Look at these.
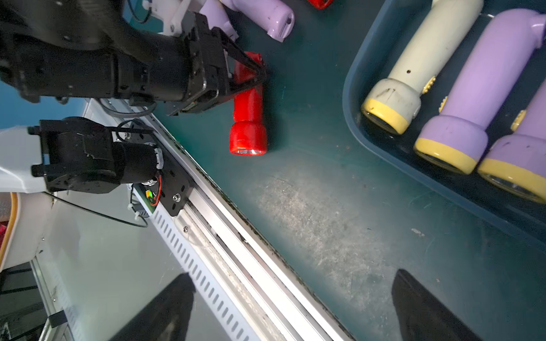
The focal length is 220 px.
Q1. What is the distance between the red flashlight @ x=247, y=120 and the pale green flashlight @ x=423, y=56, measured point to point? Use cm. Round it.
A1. 19 centimetres

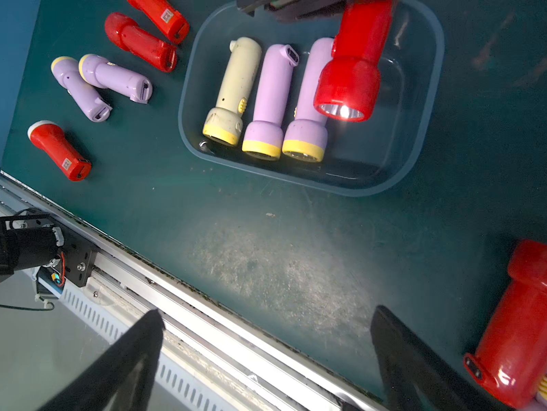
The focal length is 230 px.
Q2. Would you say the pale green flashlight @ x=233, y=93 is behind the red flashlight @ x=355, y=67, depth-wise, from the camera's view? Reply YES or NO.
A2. YES

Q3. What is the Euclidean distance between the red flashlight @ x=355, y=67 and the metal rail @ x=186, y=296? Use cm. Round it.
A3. 32 centimetres

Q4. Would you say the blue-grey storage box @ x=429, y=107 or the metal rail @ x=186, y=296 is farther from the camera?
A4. the metal rail

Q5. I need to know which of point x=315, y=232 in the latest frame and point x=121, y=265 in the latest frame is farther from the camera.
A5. point x=121, y=265 in the latest frame

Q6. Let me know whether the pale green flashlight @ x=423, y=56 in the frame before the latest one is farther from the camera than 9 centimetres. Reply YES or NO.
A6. YES

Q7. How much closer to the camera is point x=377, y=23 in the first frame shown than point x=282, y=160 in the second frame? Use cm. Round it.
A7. 11 centimetres

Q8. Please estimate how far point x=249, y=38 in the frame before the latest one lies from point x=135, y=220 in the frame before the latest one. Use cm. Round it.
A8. 37 centimetres

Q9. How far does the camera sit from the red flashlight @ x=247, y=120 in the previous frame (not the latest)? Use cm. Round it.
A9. 28 centimetres

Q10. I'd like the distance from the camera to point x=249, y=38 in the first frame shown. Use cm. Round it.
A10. 32 centimetres

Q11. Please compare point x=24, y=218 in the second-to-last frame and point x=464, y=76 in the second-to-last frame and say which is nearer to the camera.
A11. point x=464, y=76 in the second-to-last frame

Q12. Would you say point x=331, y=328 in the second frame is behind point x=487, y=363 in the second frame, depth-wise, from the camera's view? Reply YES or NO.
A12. YES

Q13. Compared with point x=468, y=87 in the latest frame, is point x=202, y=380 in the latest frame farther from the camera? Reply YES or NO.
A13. YES

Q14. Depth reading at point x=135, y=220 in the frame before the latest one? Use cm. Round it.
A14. 44 centimetres

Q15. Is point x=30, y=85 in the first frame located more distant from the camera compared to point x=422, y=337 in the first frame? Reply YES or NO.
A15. YES

